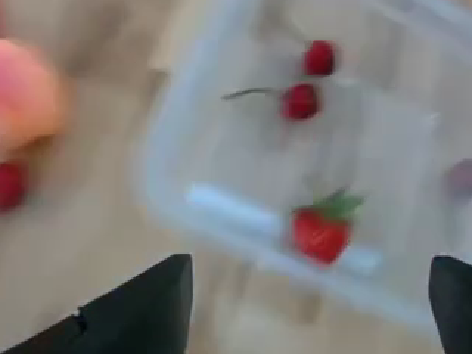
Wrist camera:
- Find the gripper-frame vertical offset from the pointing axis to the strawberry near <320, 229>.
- Down 5.1 cm
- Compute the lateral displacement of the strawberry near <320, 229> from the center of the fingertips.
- Right 1.7 cm
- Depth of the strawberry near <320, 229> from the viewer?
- 25.6 cm
